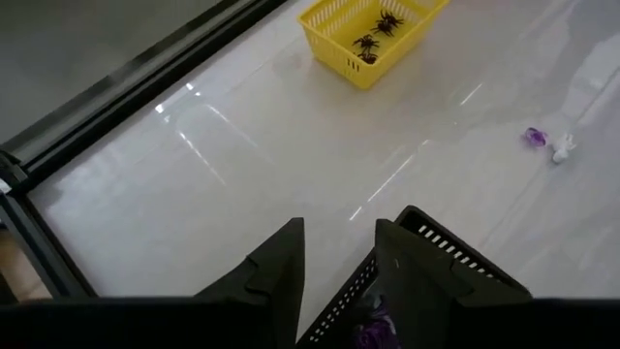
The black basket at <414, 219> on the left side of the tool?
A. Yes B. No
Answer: B.
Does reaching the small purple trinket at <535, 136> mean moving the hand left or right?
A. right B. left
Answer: A.
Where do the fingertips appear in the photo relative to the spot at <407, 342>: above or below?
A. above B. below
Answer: A.
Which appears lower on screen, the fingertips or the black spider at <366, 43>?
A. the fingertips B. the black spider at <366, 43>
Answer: A.
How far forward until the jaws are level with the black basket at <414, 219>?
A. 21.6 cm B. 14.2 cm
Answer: B.
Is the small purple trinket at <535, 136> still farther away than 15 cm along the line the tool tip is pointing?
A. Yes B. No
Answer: A.
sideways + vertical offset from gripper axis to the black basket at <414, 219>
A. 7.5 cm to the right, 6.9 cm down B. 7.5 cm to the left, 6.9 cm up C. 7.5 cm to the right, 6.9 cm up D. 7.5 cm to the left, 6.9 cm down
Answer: A.
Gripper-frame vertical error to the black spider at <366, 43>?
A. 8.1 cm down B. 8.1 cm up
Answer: B.
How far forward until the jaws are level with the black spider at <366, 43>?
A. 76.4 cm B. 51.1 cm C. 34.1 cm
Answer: C.
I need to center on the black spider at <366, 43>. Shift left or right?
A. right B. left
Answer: A.
